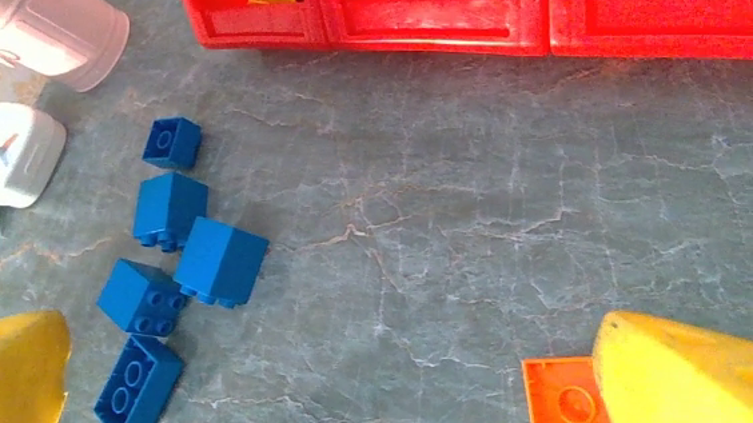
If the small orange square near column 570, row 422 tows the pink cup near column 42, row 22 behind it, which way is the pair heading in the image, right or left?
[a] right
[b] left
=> a
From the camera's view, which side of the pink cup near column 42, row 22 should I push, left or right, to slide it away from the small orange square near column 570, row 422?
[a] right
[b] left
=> a
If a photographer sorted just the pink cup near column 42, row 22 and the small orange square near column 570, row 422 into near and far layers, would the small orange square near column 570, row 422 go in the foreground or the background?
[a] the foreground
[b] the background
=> a
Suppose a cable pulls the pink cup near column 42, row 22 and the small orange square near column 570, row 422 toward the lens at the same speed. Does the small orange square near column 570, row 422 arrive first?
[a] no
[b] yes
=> b
